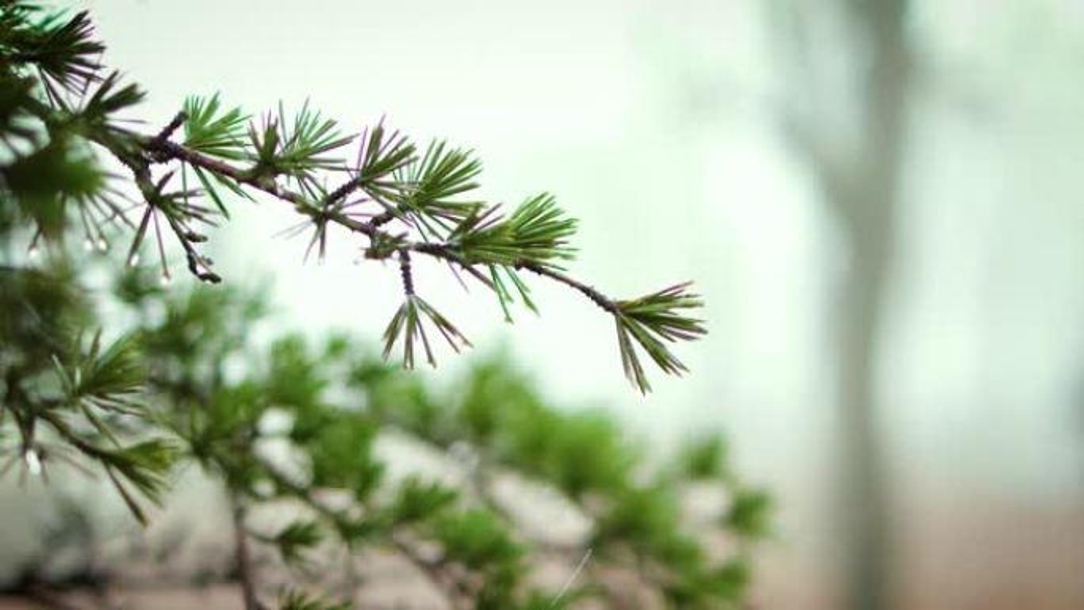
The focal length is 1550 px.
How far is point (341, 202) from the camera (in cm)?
36.5
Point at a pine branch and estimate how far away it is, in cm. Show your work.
Position in the image: (381, 187)
Edges: (38, 111), (699, 325)
Size in the image = √((699 - 38)² + (325 - 111)²) = 695 px
Physical size ≈ 16.5 cm
Depth = focal length × physical size / size in the image = 1550 × 16.5 / 695 = 36.8 cm
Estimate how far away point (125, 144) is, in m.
0.35
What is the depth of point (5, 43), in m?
0.38
